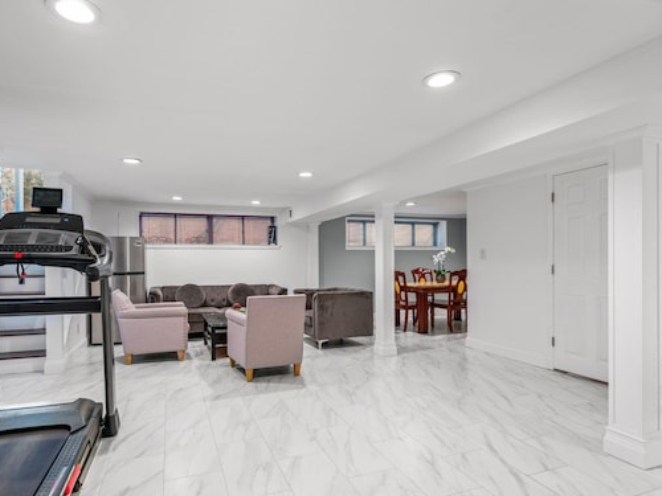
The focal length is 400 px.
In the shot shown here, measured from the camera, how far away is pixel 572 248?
4.38 meters

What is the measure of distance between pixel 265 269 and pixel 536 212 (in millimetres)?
4704

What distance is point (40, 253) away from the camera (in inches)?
89.8

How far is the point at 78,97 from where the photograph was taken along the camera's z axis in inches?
92.5

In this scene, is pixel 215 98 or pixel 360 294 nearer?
pixel 215 98

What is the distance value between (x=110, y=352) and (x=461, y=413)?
2685 mm

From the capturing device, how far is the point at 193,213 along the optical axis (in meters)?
7.17

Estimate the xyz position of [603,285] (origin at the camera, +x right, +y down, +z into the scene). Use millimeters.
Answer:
(2657, 372, 4101)

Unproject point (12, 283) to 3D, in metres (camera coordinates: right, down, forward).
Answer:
(-3.86, 0.43, 4.52)

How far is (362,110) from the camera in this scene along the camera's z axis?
8.85 ft

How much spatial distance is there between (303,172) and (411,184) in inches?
48.8

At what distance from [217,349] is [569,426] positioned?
12.0 ft

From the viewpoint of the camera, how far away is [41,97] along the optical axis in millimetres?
2328

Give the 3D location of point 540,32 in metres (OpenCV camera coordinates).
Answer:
(0.90, -0.93, 1.82)

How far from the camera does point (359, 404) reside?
11.0 ft

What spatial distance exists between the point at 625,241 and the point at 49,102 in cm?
363

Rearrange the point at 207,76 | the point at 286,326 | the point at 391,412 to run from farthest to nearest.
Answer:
the point at 286,326 → the point at 391,412 → the point at 207,76

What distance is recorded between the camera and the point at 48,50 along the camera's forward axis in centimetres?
182

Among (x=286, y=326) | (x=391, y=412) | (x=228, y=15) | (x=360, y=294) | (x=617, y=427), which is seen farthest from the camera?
(x=360, y=294)

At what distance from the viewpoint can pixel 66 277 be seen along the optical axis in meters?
4.39

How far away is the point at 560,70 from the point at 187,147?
9.15 ft

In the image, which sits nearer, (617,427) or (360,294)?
(617,427)

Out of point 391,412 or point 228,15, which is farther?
point 391,412
